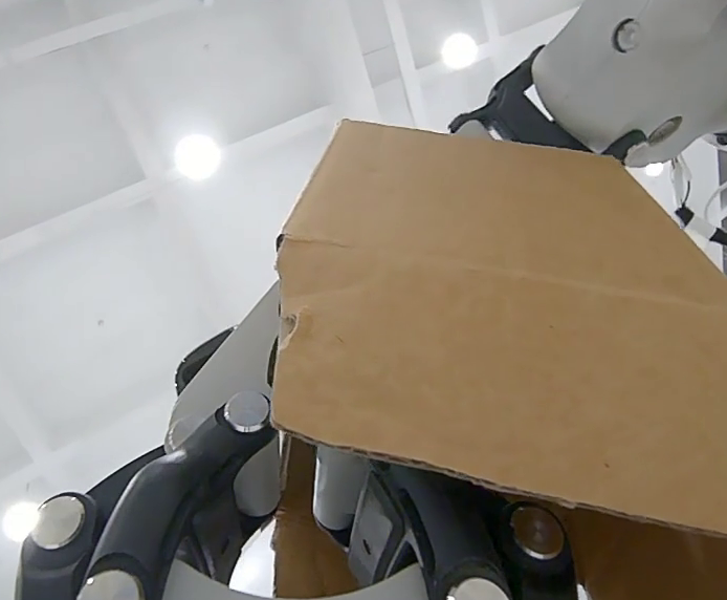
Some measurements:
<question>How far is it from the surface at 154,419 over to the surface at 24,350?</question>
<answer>0.98m</answer>
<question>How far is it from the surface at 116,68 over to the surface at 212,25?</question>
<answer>0.60m</answer>
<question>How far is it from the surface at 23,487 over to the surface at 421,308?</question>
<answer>4.56m</answer>
